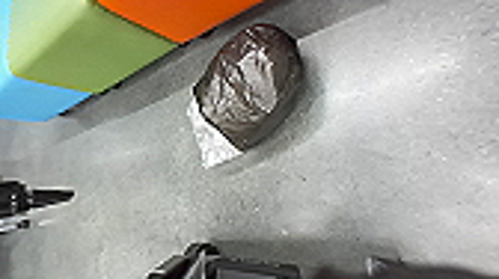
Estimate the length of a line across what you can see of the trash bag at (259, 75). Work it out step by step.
Actual size: about 31.3 cm
Edges: (213, 127), (293, 39)
Size in the image = sqrt((293 - 213)^2 + (127 - 39)^2) = 119 px
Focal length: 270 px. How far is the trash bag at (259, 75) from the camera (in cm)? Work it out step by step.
Depth = focal length * actual size / size in the image = 270 * 31.3 / 119 = 71.0 cm
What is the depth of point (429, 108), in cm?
65.7
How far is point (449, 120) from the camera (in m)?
0.633
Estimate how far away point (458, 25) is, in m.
0.637
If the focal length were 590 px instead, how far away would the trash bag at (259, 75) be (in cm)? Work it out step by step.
Depth = focal length * actual size / size in the image = 590 * 31.3 / 119 = 155.2 cm
